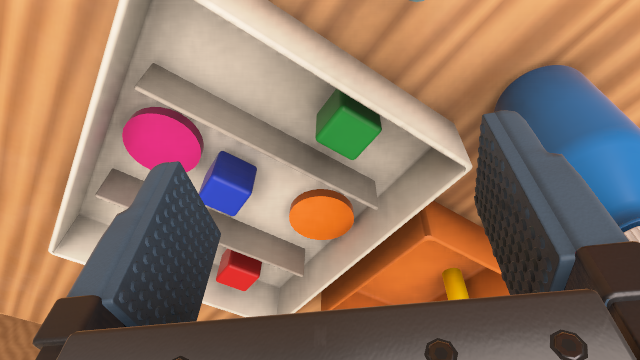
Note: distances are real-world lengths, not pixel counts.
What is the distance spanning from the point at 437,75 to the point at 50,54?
235mm

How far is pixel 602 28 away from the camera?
0.214m

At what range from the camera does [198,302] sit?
0.126 m

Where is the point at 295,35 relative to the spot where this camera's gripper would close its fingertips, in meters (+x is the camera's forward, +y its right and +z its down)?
(0.065, -0.017, -0.075)

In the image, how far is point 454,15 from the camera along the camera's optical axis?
0.692 ft

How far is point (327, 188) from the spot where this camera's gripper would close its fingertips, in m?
0.164

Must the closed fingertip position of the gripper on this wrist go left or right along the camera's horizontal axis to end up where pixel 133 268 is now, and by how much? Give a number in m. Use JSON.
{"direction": "left", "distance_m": 0.051}

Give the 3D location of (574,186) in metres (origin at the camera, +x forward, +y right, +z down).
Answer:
(0.084, 0.056, 0.001)

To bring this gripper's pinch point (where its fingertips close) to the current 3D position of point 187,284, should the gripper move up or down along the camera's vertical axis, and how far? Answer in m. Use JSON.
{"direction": "down", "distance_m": 0.032}

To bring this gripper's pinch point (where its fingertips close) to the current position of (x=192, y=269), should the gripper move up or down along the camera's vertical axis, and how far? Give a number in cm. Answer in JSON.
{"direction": "down", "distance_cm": 2.8}

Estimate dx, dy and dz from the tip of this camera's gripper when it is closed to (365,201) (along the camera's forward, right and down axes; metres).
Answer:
(0.132, 0.027, 0.014)

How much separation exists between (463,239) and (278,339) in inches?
10.02

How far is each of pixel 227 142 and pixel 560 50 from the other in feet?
0.705

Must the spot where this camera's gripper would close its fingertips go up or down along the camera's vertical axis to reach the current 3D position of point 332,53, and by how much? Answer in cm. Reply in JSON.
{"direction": "up", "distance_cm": 7.0}

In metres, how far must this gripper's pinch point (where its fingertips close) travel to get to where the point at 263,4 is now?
0.118

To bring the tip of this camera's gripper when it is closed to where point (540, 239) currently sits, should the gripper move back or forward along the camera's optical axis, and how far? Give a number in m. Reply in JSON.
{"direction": "back", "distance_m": 0.052}

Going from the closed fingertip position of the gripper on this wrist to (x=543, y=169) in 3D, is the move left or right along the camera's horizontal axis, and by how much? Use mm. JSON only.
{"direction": "right", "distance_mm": 48}

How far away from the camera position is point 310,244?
0.341 metres

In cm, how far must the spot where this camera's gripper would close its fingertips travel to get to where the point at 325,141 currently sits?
10.0

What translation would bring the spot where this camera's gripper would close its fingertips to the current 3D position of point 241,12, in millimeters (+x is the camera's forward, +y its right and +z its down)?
(46, -41, -78)
